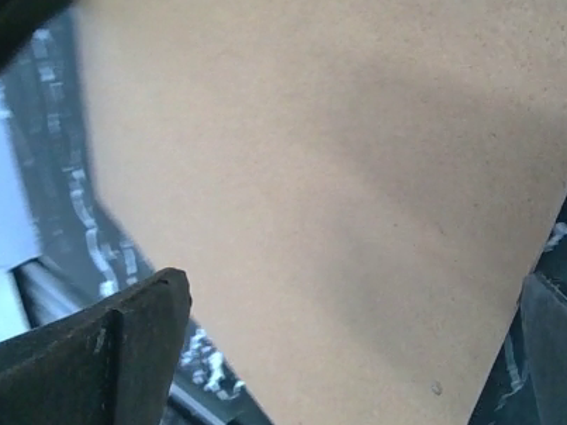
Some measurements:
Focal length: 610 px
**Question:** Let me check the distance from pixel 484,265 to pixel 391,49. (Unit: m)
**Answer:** 0.082 m

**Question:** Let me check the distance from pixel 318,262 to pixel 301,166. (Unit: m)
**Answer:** 0.046 m

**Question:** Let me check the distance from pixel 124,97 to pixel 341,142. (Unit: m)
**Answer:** 0.163 m

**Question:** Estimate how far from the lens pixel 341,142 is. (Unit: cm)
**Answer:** 24.2 cm

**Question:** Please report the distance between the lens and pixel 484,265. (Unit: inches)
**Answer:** 8.3 in

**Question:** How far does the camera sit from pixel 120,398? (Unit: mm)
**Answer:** 113 mm

